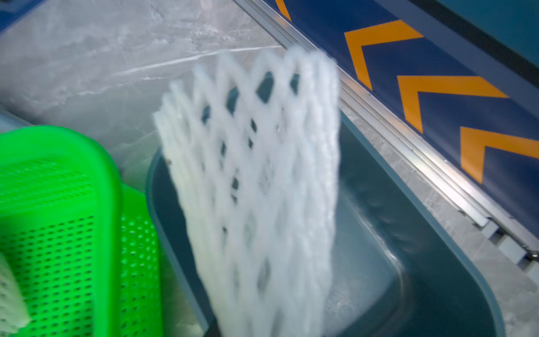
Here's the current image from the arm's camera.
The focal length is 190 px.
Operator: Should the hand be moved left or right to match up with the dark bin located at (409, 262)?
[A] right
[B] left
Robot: A
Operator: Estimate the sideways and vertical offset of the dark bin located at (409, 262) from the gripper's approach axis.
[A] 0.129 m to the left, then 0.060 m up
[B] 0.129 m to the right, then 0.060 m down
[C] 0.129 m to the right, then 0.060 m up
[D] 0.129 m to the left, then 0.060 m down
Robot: B
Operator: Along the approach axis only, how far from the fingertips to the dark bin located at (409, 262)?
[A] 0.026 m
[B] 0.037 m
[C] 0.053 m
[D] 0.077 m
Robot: C
